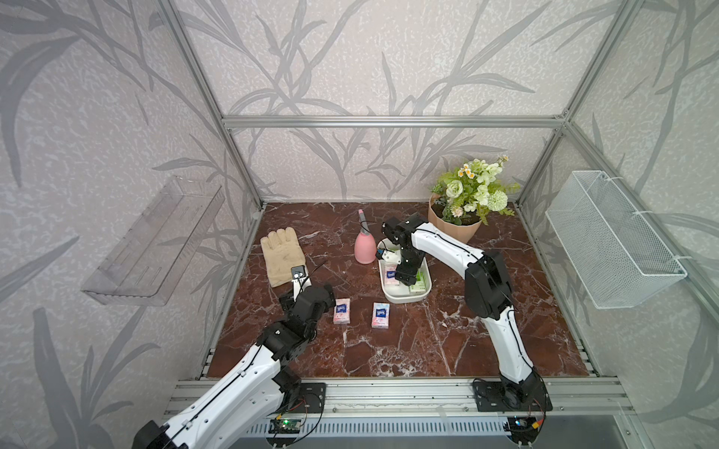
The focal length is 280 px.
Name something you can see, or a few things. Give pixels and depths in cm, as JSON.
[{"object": "aluminium cage frame", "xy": [510, 399], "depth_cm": 66.5}, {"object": "right circuit board with wires", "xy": [522, 430], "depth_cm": 72.3}]
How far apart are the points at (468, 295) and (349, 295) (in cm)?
47.2
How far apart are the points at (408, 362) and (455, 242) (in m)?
0.413
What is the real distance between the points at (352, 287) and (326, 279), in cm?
10.3
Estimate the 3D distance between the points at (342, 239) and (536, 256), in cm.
76.0
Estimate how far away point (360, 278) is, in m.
0.988
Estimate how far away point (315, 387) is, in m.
0.765
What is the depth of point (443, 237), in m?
0.651
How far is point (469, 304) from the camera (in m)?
0.612
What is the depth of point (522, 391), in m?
0.635
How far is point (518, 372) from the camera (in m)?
0.633
